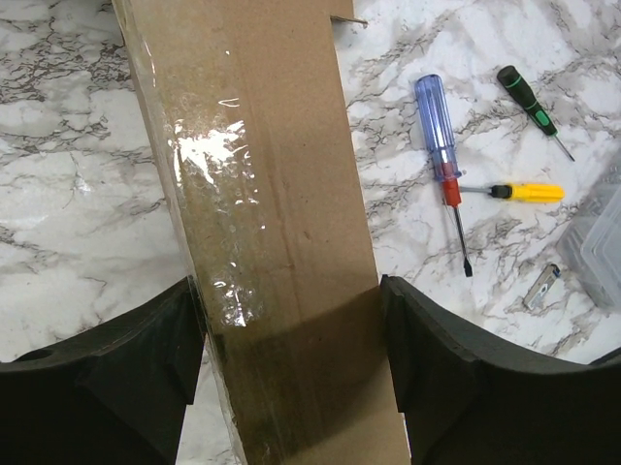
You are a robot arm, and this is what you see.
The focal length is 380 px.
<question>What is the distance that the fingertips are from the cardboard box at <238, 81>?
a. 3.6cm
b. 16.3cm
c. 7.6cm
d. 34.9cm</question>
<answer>c</answer>
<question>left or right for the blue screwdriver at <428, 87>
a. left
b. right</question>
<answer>b</answer>
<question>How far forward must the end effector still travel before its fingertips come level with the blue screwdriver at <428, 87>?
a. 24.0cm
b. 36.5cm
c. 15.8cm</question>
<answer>a</answer>
